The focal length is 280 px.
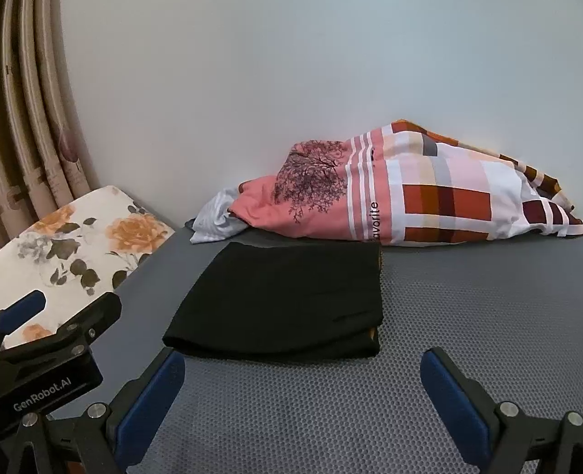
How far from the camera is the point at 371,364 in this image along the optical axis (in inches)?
11.50

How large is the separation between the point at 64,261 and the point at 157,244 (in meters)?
0.264

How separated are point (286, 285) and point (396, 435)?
24.7cm

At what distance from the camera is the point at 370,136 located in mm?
546

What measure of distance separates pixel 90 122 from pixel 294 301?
0.953 meters

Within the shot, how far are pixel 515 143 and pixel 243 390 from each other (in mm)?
716

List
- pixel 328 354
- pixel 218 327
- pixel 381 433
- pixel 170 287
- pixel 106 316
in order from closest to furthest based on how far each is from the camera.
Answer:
pixel 106 316 → pixel 381 433 → pixel 328 354 → pixel 218 327 → pixel 170 287

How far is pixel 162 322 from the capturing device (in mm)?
420

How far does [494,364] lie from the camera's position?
24.0 centimetres

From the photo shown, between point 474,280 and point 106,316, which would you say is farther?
point 474,280

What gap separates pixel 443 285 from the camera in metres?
0.376

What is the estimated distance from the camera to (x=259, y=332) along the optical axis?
0.333m

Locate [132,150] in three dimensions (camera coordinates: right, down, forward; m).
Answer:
(-0.499, -0.285, 0.758)

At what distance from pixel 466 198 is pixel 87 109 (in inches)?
44.54

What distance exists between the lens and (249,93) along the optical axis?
23.44 inches

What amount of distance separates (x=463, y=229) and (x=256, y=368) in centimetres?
39.8

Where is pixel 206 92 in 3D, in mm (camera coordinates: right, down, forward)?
(-212, -367, 616)

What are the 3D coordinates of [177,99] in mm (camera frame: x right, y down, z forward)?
(-305, -375, 643)

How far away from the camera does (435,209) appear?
16.70 inches

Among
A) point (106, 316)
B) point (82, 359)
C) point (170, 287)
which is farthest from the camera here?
point (170, 287)

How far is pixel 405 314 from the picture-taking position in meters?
0.347

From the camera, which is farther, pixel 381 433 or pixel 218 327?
pixel 218 327
